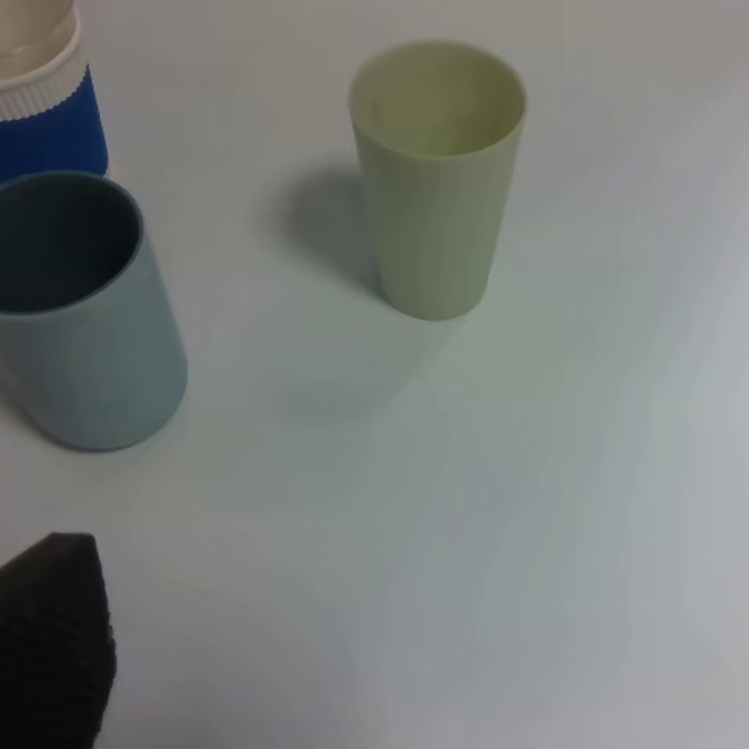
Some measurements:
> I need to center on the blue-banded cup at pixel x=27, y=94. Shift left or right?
left
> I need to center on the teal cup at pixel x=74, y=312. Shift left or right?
left
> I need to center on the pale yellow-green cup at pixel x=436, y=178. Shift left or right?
left
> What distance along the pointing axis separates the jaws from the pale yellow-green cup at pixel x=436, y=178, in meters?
0.262 m
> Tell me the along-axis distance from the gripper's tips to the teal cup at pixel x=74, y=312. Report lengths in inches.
8.0 in
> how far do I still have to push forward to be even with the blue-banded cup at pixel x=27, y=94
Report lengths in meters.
0.331 m
